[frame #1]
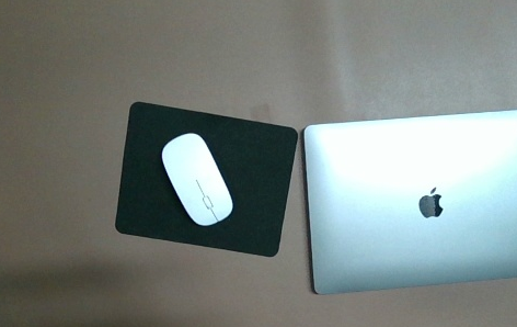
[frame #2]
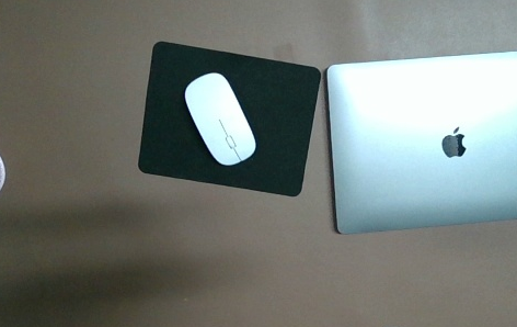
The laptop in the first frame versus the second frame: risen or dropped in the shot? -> Dropped
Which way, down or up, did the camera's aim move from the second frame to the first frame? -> Up
